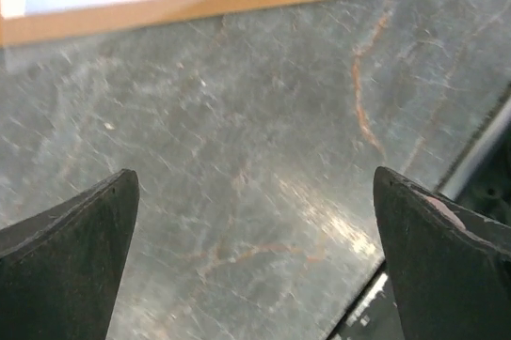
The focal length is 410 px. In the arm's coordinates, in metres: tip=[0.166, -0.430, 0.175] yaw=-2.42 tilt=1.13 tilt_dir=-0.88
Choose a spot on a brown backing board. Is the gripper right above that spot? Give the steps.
Brown backing board: pixel (46, 26)
Where the gripper would land: (240, 207)
Offset right in the image: about -0.155 m
Offset up in the image: about 0.140 m
Image right, in the arm's axes = (cos(yaw), sin(yaw)) = (cos(-2.42), sin(-2.42)) = (-0.751, -0.661)
Image up, in the arm's axes = (-sin(yaw), cos(yaw)) = (0.661, -0.751)
Move = offset right * image right + offset up * image up = -0.155 * (-0.751, -0.661) + 0.140 * (0.661, -0.751) = (0.209, -0.003) m
Goal = tip + move = (0.166, -0.430) + (0.209, -0.003) = (0.375, -0.433) m
Length of the move = sqrt(0.209^2 + (-0.003)^2) = 0.209 m
Lined up (within 0.02 m)? 0.209 >= 0.02, so no
